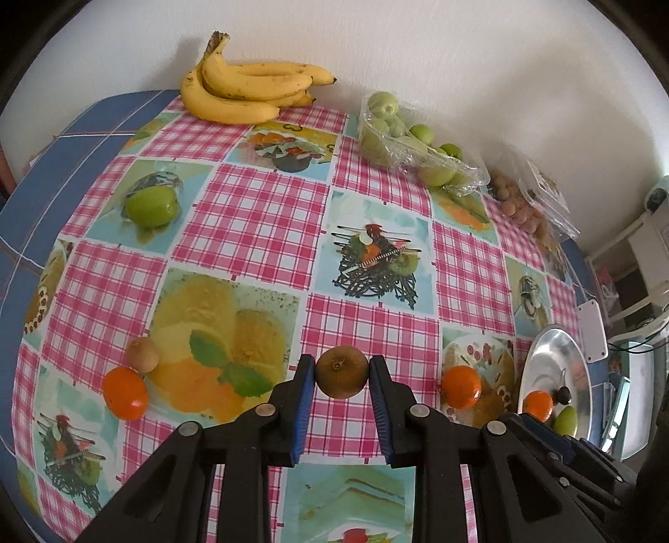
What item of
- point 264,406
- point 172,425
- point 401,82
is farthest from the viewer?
point 401,82

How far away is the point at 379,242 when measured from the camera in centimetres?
24.6

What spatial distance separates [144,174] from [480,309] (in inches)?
15.84

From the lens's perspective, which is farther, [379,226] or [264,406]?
[379,226]

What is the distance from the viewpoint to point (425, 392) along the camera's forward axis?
0.655ft

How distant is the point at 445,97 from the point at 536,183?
20.1 cm

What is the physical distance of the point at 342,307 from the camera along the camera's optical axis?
0.683 feet

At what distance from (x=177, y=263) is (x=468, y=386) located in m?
0.255

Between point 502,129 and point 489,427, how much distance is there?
0.480 meters

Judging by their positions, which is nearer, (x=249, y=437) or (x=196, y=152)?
(x=249, y=437)

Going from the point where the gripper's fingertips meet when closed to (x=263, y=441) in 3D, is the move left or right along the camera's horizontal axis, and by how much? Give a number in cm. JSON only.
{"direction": "left", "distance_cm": 2.3}

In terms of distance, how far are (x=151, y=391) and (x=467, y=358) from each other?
27.4 cm

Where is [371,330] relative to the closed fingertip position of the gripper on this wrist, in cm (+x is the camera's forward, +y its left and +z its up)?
(7.7, -2.7, 0.5)

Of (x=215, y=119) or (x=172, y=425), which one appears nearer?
(x=172, y=425)

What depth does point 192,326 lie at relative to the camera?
168 millimetres

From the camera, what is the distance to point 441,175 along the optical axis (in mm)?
284

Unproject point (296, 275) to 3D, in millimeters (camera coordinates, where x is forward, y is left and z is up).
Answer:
(208, 35, 15)

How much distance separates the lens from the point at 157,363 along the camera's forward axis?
142mm

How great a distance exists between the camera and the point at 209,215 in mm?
206

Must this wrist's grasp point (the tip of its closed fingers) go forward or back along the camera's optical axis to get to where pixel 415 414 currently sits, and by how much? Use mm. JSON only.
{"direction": "back", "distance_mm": 55}

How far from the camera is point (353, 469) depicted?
158 millimetres

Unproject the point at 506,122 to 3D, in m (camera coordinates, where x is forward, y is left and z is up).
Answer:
(0.301, -0.292, 0.299)

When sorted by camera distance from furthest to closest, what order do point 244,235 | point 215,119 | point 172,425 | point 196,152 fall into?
point 215,119 > point 196,152 > point 244,235 > point 172,425

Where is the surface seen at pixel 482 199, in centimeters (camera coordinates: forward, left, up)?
(35.4, -23.5, 15.4)

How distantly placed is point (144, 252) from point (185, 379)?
0.116m

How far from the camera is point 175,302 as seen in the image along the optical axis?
17.0cm

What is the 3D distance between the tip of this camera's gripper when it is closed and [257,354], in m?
0.074
